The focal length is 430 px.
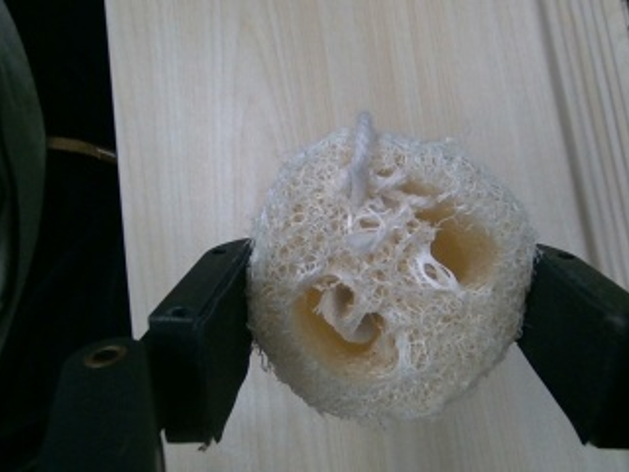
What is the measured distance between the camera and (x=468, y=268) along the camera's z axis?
0.09m

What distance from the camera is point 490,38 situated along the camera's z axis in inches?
7.58

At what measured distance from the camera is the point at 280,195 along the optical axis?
85 mm

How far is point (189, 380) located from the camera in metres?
0.07

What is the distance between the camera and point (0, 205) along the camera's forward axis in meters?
0.29

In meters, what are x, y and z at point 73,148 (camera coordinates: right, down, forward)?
(-0.180, -0.066, 0.333)

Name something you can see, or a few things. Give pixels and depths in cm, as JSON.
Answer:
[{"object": "loofah", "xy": [386, 286], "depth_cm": 8.1}]

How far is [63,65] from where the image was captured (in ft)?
1.11

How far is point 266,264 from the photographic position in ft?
0.28

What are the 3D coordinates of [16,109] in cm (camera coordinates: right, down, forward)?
(-21.1, -9.0, 31.7)

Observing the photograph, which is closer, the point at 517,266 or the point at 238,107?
the point at 517,266

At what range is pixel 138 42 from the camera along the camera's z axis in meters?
0.22

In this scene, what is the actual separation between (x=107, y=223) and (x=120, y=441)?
30.7 centimetres

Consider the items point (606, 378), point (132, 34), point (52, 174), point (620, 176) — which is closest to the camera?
point (606, 378)

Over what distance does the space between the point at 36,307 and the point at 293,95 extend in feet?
0.76

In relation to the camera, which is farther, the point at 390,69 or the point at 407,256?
the point at 390,69

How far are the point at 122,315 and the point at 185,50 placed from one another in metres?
0.19

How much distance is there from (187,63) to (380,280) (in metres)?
0.18
